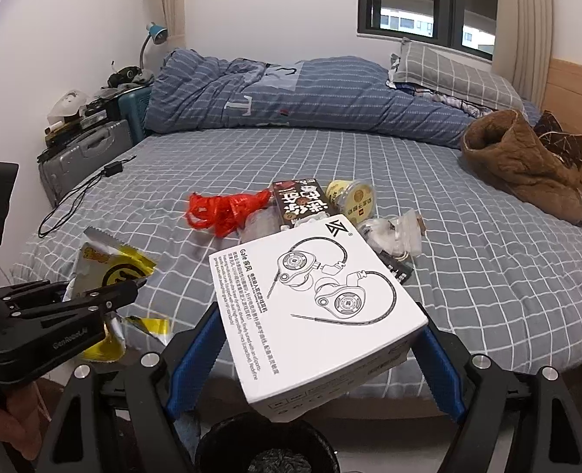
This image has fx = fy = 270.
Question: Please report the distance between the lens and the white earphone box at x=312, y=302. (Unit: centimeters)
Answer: 9.4

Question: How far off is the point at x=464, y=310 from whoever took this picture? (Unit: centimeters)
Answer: 31.0

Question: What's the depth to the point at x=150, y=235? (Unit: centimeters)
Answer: 47.0

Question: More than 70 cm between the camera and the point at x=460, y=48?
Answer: yes

